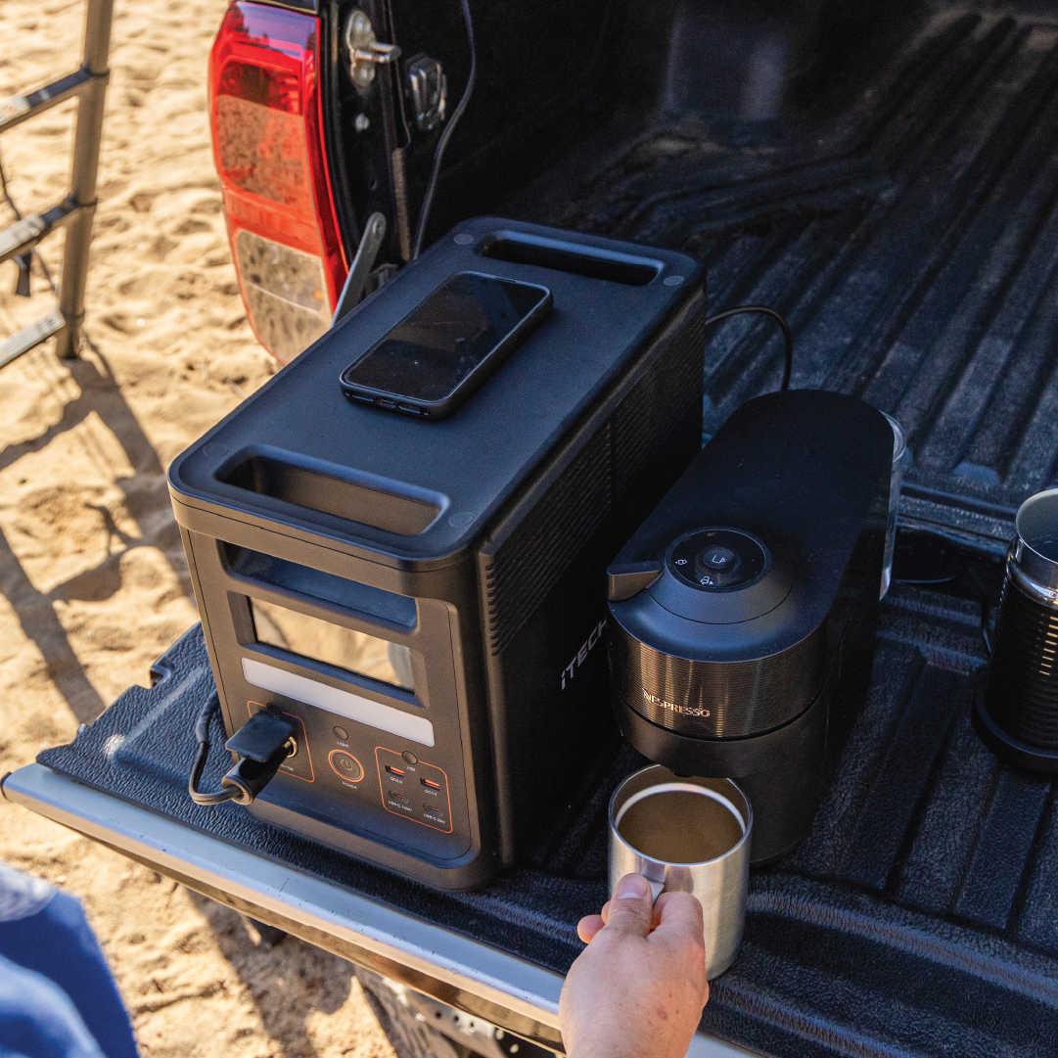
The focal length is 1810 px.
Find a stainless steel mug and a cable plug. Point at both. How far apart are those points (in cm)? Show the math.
Stainless steel mug: at (686, 849), depth ~ 110.7 cm
Cable plug: at (251, 752), depth ~ 111.6 cm
Gap across the image ~ 27.3 cm
Depth gap = 111.6 - 110.7 = 0.9 cm
Distance = sqrt(gap across the image**2 + depth gap**2) = sqrt(27.3**2 + 0.9**2) = 27.3 cm
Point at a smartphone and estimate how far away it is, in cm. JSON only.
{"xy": [446, 346], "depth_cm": 112.1}
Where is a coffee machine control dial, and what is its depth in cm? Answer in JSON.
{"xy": [718, 560], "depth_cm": 105.5}
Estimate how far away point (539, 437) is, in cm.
105.7
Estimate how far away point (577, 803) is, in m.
1.216
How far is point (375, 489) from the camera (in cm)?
103.7
